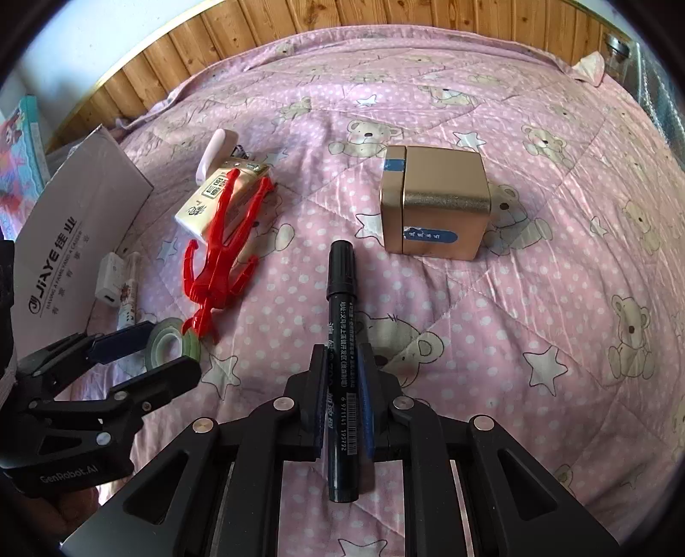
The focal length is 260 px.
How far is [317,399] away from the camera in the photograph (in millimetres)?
82

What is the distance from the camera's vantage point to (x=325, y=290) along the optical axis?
0.483 feet

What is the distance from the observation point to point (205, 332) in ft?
0.471

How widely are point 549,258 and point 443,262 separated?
0.243 feet

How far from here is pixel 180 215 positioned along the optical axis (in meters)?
0.179

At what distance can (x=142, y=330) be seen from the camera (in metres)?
0.149

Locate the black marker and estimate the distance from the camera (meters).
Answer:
(343, 364), 0.114 meters

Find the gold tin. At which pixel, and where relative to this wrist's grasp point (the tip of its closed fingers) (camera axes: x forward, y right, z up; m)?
(435, 206), offset (-0.020, 0.042, 0.071)

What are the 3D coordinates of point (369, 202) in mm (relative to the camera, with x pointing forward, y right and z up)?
(169, 20, 54)

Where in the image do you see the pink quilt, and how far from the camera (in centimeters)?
(492,321), 11.8 centimeters

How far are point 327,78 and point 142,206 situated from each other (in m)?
0.316

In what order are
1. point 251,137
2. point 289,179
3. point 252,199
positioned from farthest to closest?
1. point 251,137
2. point 289,179
3. point 252,199

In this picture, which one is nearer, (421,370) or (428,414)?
(428,414)

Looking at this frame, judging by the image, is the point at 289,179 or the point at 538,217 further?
the point at 289,179

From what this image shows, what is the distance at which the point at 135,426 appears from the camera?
83 millimetres

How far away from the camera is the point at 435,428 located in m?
0.065

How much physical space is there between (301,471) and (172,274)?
17.1 centimetres

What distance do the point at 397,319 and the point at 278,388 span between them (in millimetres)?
71

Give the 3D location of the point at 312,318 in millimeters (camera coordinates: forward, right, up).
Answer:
(141, -14, -19)

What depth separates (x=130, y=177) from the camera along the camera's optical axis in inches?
8.82
